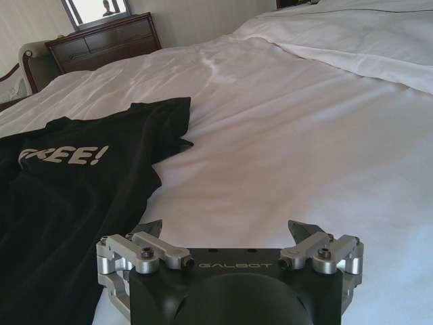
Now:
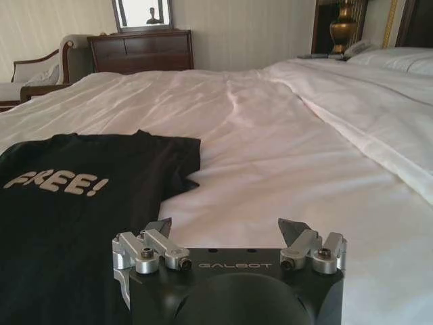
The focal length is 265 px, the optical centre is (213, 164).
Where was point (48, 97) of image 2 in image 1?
[18, 105]
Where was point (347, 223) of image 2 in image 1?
[360, 138]
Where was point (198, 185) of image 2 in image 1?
[192, 144]
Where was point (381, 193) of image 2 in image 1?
[387, 104]
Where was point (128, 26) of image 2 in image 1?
[84, 22]
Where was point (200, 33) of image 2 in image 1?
[161, 13]
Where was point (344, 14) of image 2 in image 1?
out of view
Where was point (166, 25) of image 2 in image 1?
[123, 13]
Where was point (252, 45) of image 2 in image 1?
[216, 15]
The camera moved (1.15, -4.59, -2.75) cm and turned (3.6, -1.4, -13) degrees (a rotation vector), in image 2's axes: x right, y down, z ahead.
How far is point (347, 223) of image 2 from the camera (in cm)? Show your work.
In image 1: (360, 138)
Lens distortion: small
Corrected for the turn = (360, 138) rotated by (-3.6, 1.4, 13) degrees = (369, 189)
Shift in y = 189 − 223 = -34 px
Pixels from centre = 189 − 164 = 25 px
Depth = (focal length × move down − pixels from centre × move ahead) / shift = (265 × (-4.59) − 25 × (-2.75)) / (-34) = (-1216.35 − (-68.75)) / (-34) = -1147.6 / (-34) = 33.8 cm
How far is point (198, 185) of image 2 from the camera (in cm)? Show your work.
In image 1: (192, 144)
Lens distortion: small
Corrected for the turn = (192, 144) rotated by (-3.6, 1.4, 13) degrees = (202, 157)
Shift in y = 157 − 185 = -28 px
Pixels from centre = 157 − 164 = -7 px
Depth = (focal length × move down − pixels from centre × move ahead) / shift = (265 × (-4.59) − (-7) × (-2.75)) / (-28) = (-1216.35 − 19.25) / (-28) = -1235.6 / (-28) = 44.1 cm
